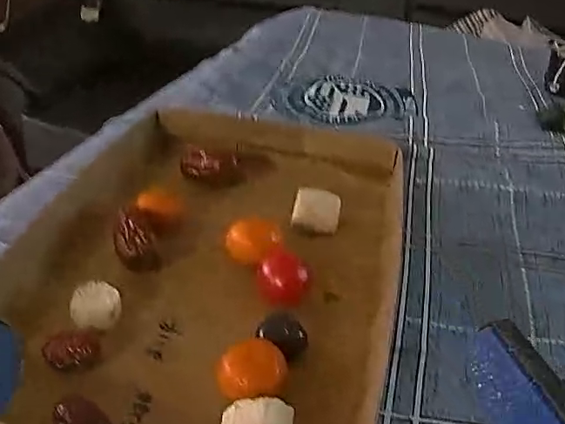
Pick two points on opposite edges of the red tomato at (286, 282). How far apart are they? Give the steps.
Physical size ≈ 3.0 cm
Edge pixels: (263, 259), (301, 297)
Size in pixels = √((301 − 263)² + (297 − 259)²) = 54 px
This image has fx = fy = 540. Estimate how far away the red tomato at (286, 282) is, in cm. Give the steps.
Distance = focal length × physical size ÷ size in pixels = 540 × 3.0 ÷ 54 = 30.0 cm
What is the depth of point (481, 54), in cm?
70.6
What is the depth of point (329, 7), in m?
1.461
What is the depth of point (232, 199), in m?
0.387
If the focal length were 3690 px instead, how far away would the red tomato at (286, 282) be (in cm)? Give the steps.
Distance = focal length × physical size ÷ size in pixels = 3690 × 3.0 ÷ 54 = 205.0 cm
